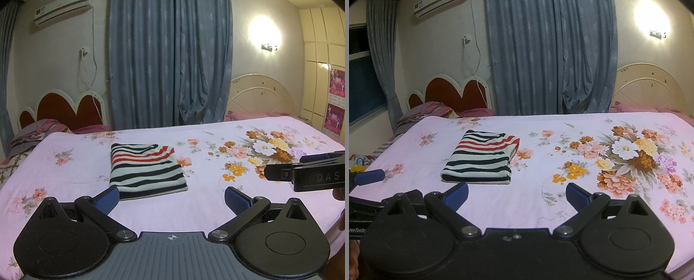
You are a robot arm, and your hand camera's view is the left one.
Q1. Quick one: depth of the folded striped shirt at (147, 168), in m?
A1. The folded striped shirt at (147, 168) sits about 0.483 meters away.

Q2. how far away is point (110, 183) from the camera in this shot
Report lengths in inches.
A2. Point (110, 183) sits about 16.7 inches away.

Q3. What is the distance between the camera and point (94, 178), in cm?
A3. About 49.0 centimeters.

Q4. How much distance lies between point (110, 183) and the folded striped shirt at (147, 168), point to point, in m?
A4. The distance is about 0.120 meters.

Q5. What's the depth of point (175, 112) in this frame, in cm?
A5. Roughly 192.9 centimeters from the viewpoint.

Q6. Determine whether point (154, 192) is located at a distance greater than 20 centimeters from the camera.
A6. yes

